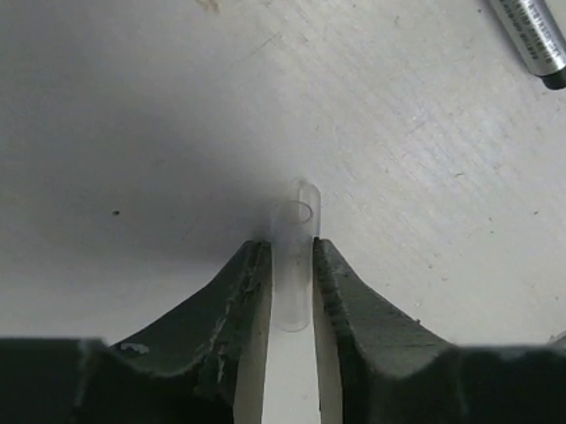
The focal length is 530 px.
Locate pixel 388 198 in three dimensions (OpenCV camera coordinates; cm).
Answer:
(3.0, -0.4, 15.2)

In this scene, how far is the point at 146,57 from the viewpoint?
0.374 feet

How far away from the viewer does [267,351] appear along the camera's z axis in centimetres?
17.8

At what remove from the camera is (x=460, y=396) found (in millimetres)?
35

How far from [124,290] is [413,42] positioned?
0.102 m

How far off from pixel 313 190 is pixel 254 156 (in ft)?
0.066

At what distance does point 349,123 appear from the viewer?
0.442 ft

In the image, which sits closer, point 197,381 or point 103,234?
point 197,381

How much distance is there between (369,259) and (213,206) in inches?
2.11

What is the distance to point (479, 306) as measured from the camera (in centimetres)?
19.0

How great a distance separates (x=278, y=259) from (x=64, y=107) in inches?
2.78

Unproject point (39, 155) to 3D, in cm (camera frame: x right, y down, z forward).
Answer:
(-5.6, -1.3, 12.2)

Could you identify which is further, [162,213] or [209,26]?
[162,213]

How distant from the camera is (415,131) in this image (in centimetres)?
14.1

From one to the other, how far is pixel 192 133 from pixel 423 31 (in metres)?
0.061

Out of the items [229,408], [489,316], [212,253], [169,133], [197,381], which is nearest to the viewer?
[197,381]

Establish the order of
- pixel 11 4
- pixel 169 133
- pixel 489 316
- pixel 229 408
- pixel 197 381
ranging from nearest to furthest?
pixel 197 381, pixel 229 408, pixel 11 4, pixel 169 133, pixel 489 316

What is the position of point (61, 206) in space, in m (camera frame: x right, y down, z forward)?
(-0.055, -0.001, 0.130)

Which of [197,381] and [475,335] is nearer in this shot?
[197,381]

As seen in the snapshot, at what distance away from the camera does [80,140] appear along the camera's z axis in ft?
0.399

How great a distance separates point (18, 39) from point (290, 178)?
7.1cm

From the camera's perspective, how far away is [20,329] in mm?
150

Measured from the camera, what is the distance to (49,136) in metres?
0.119
